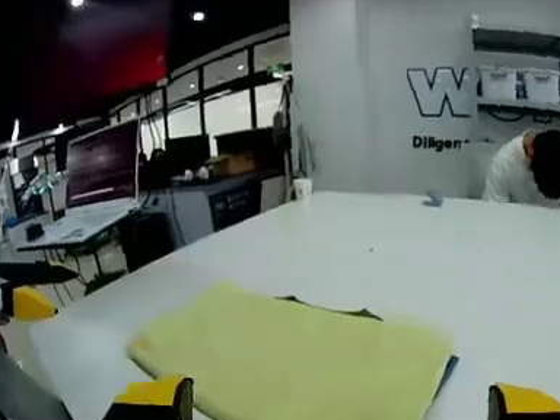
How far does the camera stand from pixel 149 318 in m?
0.494

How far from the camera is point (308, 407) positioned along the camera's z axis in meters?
0.252

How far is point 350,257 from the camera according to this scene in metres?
0.653

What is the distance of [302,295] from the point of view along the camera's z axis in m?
0.507

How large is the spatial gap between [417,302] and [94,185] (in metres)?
0.921

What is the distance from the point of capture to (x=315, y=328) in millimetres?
378

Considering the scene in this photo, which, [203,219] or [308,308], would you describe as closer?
[308,308]

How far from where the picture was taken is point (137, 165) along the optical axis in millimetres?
819

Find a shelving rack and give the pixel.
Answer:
(544, 43)

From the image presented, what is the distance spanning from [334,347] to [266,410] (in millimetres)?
117

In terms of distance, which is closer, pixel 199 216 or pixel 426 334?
pixel 426 334

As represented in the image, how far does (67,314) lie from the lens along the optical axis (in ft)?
1.770

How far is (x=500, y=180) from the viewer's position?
105.5 centimetres

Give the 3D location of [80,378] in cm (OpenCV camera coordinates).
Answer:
(-29.8, 22.3, 32.4)

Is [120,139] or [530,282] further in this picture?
[120,139]

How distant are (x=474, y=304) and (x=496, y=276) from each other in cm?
11.9

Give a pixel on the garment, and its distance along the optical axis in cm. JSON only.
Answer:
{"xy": [306, 376], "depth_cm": 29.7}

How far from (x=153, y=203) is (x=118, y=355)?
96.73 inches

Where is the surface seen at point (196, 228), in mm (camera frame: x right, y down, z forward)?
(-683, 136, 2437)
